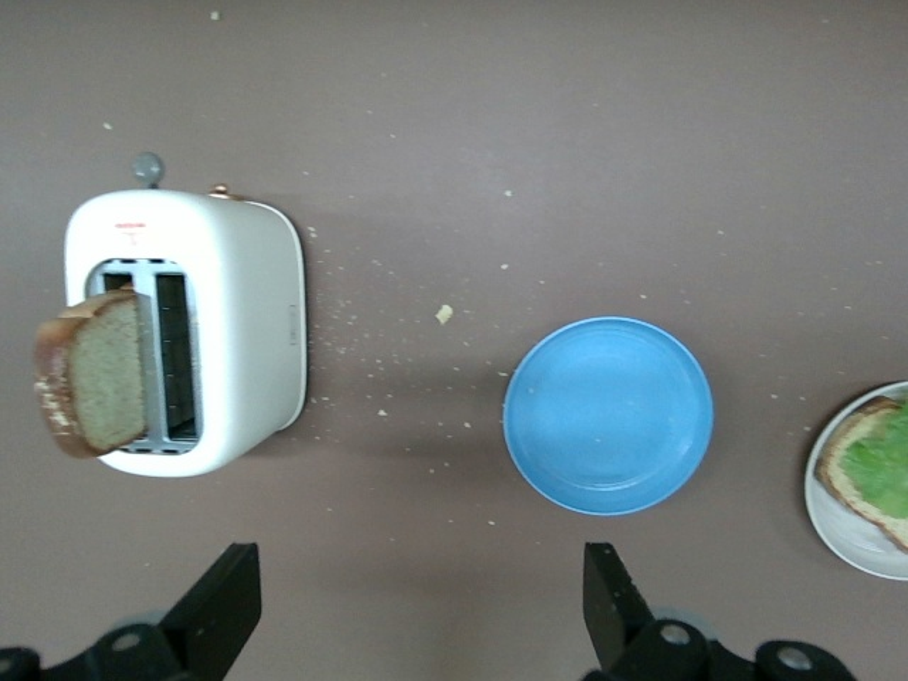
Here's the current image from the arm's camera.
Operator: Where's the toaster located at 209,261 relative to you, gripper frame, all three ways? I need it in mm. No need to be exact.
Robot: 171 mm left, 103 mm up, 242 mm forward.
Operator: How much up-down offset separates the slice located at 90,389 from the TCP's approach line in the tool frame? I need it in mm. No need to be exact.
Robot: 17 mm up.
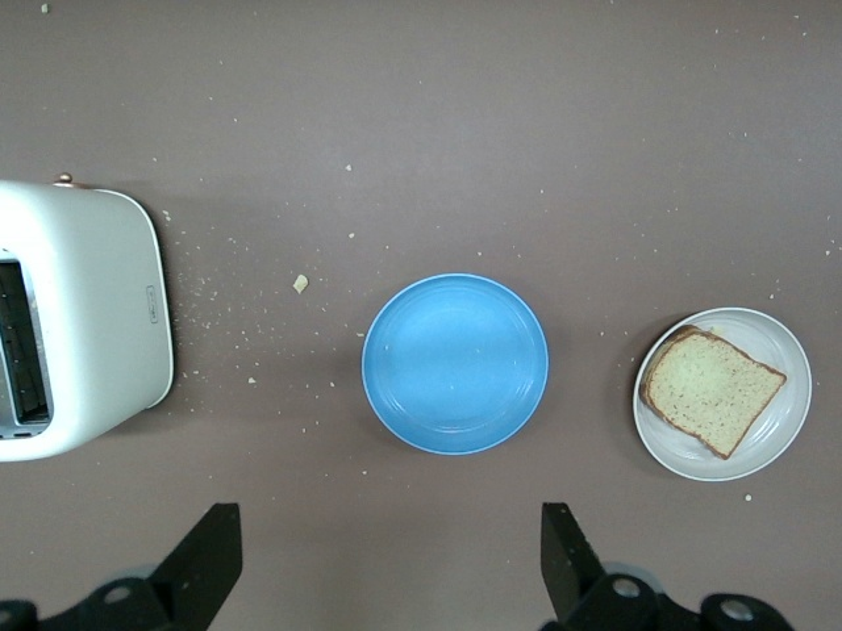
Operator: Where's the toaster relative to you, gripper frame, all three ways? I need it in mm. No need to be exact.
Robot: 260 mm left, 30 mm up, 242 mm forward.
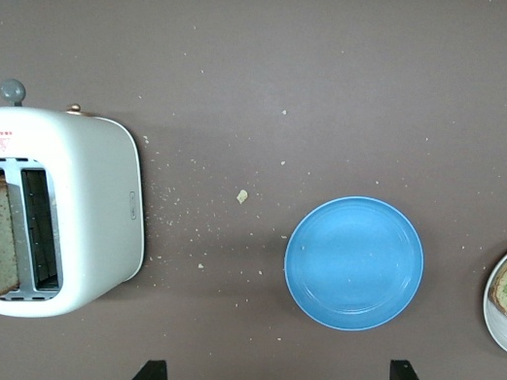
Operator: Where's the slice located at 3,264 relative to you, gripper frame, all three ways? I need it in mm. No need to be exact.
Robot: 290 mm left, 5 mm up, 209 mm forward.
